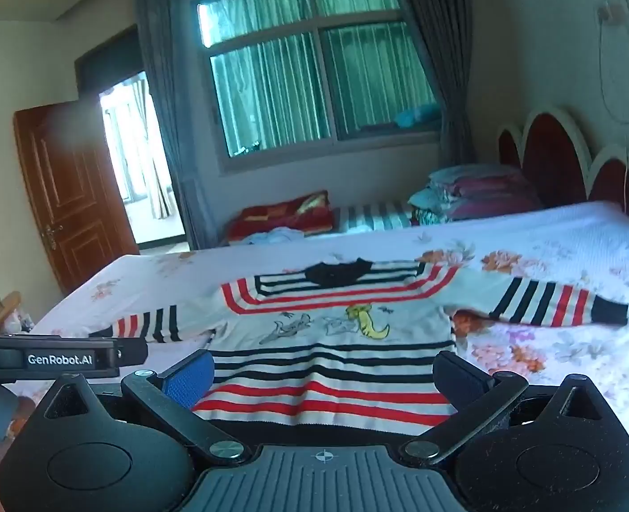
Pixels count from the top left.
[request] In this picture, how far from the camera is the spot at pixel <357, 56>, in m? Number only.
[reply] 2.128
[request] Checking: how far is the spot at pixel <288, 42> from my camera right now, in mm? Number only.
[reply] 2041
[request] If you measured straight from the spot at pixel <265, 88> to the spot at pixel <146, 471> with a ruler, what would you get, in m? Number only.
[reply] 2.540
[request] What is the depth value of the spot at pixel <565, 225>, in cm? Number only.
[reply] 71.0
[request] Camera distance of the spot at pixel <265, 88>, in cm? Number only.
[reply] 221.3
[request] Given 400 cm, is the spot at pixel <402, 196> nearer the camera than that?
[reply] yes
